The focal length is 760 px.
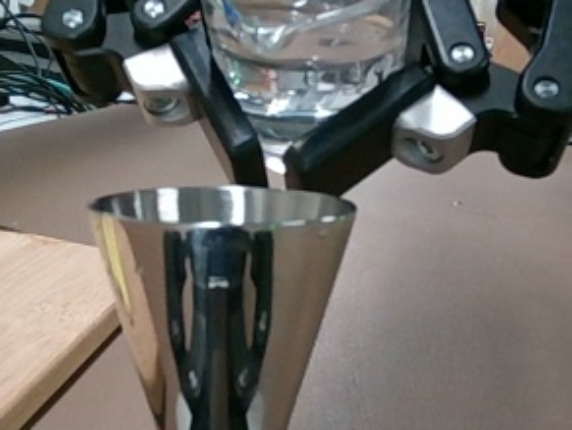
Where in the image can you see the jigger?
(219, 321)

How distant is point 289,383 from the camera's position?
12.1 centimetres

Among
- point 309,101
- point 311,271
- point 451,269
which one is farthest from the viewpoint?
point 451,269

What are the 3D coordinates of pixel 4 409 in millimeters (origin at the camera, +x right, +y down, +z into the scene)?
(-102, 71, 274)

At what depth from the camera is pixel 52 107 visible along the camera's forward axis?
3.190 feet

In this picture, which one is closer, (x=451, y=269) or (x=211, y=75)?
(x=211, y=75)

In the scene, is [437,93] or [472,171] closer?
[437,93]

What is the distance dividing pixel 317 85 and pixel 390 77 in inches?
0.86

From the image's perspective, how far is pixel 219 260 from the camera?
0.354ft

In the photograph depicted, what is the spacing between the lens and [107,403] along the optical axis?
0.32 m

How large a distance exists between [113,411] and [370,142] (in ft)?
0.58

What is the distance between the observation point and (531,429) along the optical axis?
0.35 m

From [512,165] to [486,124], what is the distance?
2.0 centimetres

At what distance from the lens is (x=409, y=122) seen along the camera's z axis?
203mm

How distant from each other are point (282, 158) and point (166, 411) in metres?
0.10

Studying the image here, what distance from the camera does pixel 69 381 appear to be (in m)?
0.33

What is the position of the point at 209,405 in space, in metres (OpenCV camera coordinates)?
(-0.012, 0.029, 0.117)

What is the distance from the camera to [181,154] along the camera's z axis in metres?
0.80
